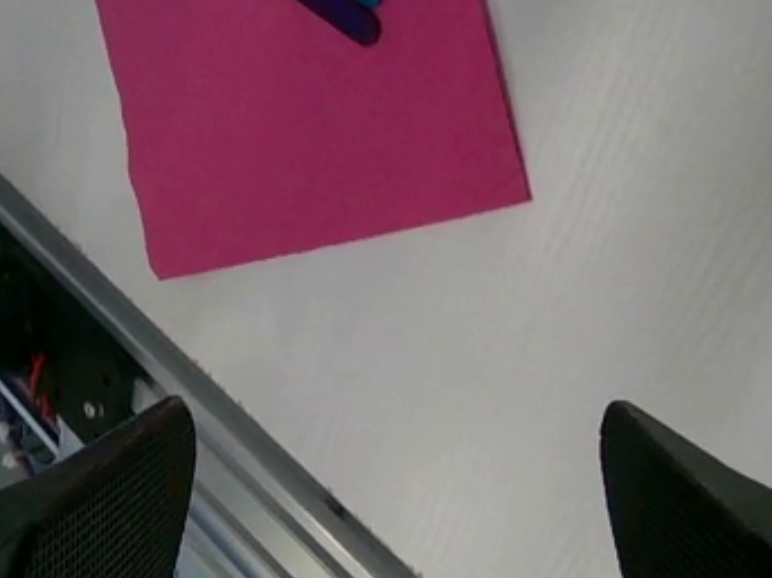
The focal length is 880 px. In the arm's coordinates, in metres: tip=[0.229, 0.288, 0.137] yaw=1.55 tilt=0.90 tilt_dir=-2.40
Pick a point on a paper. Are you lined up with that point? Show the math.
Paper: pixel (282, 138)
Where the gripper would land, going straight down: (699, 292)
Offset right in the picture ~ -0.164 m
Offset up in the picture ~ 0.033 m
Picture right, in the arm's axes = (cos(yaw), sin(yaw)) = (cos(1.55), sin(1.55)) = (0.021, 1.000)
Picture up, in the arm's axes = (-sin(yaw), cos(yaw)) = (-1.000, 0.021)
Move = offset right * picture right + offset up * picture up = -0.164 * (0.021, 1.000) + 0.033 * (-1.000, 0.021) = (-0.036, -0.163) m
Goal = tip + move = (0.229, 0.288) + (-0.036, -0.163) = (0.193, 0.125) m
Length of the move = sqrt((-0.036)**2 + (-0.163)**2) = 0.167 m
Lined up (within 0.02 m)? 0.167 >= 0.02, so no
